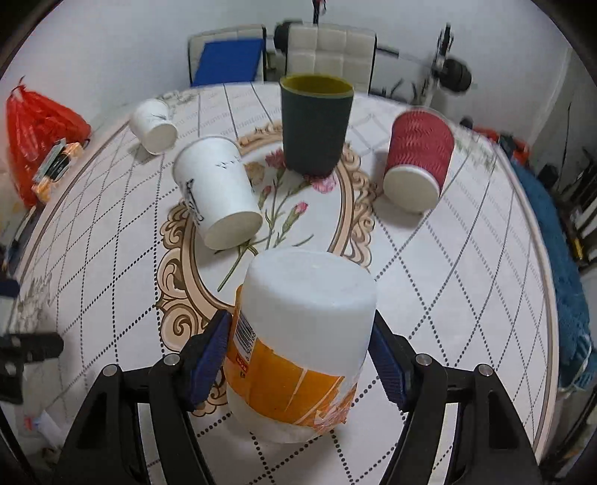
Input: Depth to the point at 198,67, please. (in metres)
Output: 0.733
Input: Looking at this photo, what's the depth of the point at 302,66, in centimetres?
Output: 80.1
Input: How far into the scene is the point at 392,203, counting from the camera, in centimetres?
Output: 23.8
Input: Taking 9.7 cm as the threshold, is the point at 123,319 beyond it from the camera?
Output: Yep
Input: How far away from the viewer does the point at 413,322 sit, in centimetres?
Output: 17.5
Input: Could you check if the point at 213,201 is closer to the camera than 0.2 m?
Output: Yep
